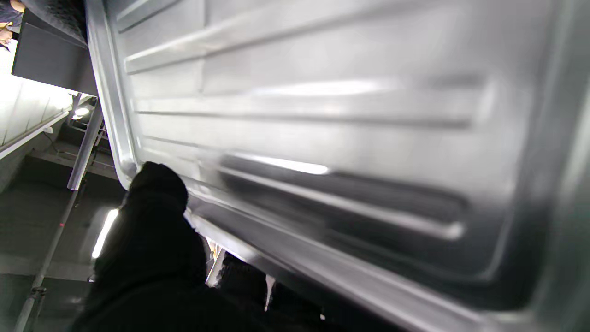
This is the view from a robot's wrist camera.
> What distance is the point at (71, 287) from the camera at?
about 265 centimetres
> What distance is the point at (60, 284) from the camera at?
about 260 centimetres
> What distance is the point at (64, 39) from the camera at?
about 80 centimetres
